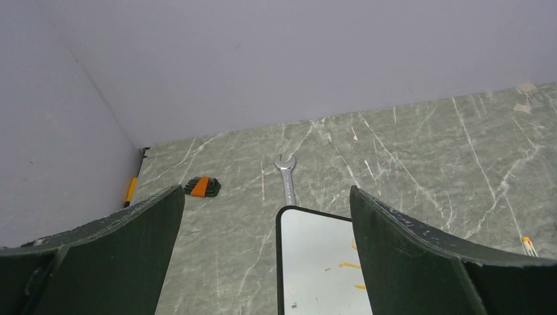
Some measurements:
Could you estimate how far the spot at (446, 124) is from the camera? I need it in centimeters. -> 65.0 centimetres
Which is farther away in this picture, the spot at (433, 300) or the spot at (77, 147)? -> The spot at (77, 147)
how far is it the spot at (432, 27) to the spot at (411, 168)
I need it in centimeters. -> 29.5 centimetres
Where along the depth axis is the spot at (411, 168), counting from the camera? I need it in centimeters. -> 57.8 centimetres
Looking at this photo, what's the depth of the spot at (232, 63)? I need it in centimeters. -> 59.7 centimetres
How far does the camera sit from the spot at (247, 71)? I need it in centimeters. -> 61.3 centimetres
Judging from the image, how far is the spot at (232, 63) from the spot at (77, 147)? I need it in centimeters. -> 33.6 centimetres
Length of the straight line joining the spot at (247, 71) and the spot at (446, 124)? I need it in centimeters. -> 46.9 centimetres
